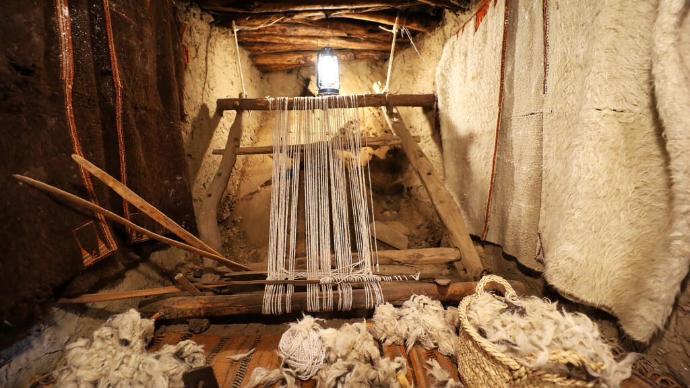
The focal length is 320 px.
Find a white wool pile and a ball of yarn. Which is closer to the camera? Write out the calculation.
White wool pile: pixel (544, 335), depth ≈ 91.6 cm
Ball of yarn: pixel (303, 348), depth ≈ 116.6 cm
Compare the depths: 91.6 < 116.6
Closer to the camera: white wool pile
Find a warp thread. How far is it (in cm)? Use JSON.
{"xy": [325, 203], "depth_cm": 164.7}
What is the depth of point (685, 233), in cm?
92.6
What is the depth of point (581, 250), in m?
1.125
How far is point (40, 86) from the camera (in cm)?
102.9
